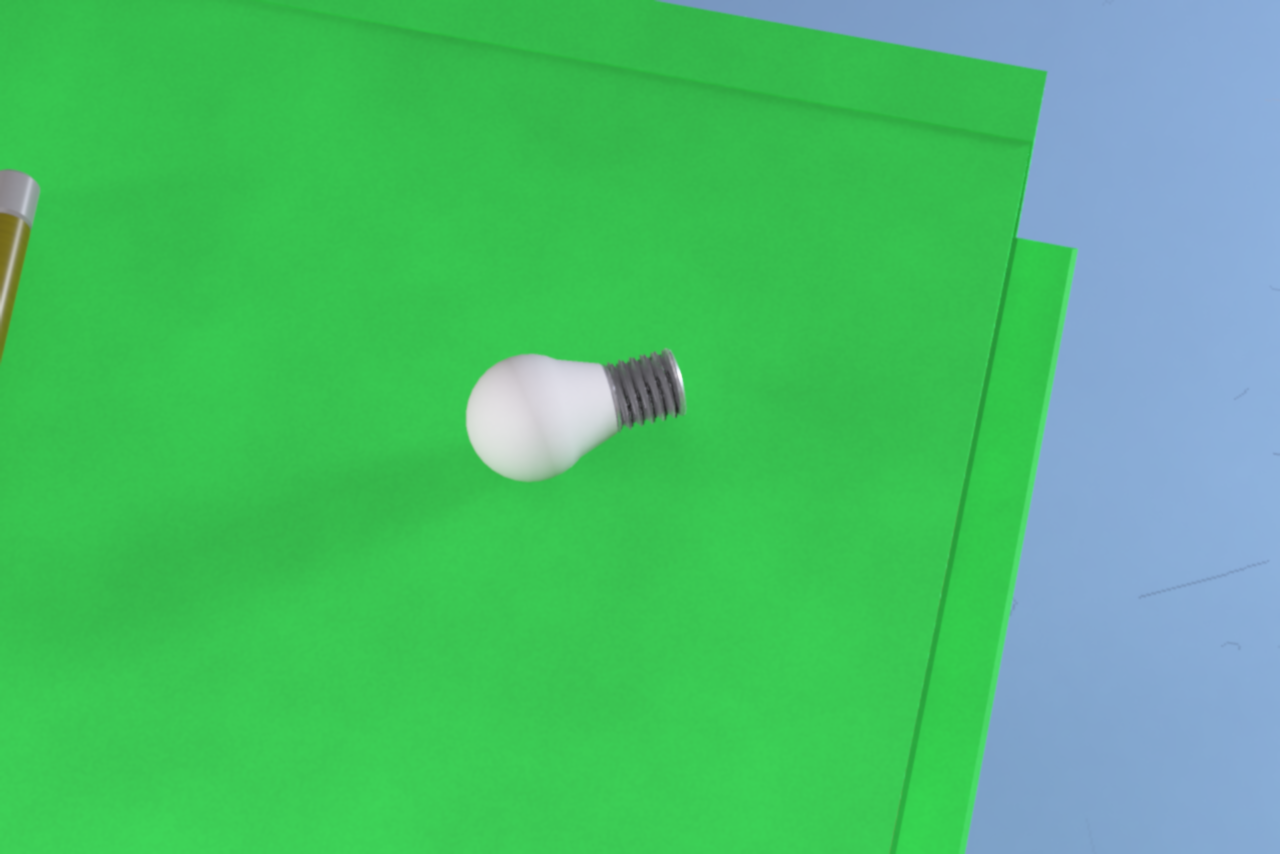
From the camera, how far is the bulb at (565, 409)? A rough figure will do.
523 millimetres
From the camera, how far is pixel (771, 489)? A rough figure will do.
537 millimetres
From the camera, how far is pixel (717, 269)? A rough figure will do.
558 millimetres
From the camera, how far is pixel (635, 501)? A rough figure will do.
536 millimetres
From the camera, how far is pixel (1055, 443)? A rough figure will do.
1021 millimetres
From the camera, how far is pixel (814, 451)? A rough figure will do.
540 millimetres
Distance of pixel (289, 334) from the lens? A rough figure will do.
552 millimetres
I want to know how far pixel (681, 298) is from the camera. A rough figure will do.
555 millimetres
